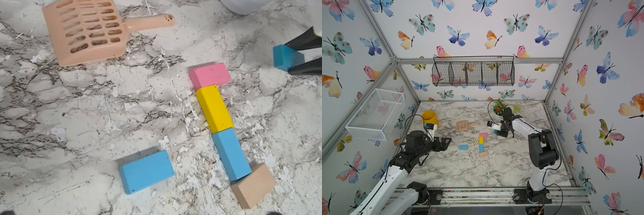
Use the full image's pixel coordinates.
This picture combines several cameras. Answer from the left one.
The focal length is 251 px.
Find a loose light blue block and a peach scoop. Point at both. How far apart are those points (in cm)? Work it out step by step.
Loose light blue block: at (146, 171), depth ≈ 27.8 cm
Peach scoop: at (87, 29), depth ≈ 31.5 cm
Offset in the image plane ≈ 16.9 cm
Depth offset = 31.5 - 27.8 = 3.7 cm
Straight-line distance = √(offset in the image plane² + depth offset²) = √(16.9² + 3.7²) = 17.3 cm
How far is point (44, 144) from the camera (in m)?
0.266
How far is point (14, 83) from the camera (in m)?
0.281
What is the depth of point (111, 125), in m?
0.300
